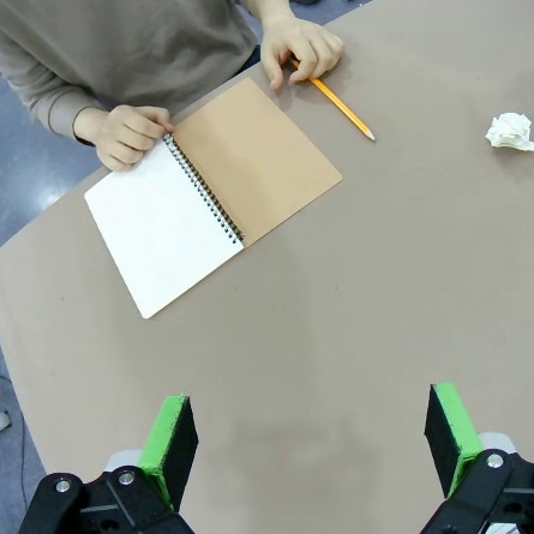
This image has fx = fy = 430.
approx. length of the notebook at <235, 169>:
10.9 inches.
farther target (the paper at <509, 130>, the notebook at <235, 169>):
The notebook.
